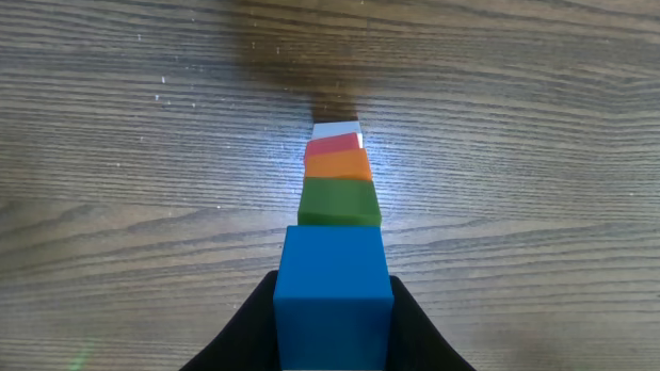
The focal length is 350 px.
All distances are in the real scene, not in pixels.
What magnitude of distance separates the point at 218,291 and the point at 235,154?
10.7 cm

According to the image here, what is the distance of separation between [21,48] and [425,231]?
0.252 metres

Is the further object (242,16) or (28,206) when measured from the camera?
(28,206)

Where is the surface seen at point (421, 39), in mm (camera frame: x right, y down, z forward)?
(48, -76, 182)

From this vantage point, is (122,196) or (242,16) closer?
(242,16)

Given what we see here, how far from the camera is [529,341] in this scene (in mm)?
269

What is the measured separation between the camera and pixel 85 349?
27.4 cm

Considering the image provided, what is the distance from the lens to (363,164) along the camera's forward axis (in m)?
0.135

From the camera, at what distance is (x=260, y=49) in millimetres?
184

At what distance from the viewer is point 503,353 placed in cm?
27.4

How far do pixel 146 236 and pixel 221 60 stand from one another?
12.7 centimetres

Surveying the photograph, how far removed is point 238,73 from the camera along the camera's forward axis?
18.9 cm

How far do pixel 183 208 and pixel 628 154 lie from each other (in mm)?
274

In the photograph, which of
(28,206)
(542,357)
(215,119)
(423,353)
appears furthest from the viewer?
(542,357)

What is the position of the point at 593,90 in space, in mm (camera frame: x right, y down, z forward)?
(146, -53, 192)

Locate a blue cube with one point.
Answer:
[333,291]

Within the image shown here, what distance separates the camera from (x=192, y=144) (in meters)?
0.205

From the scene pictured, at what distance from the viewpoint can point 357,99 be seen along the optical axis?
0.638ft
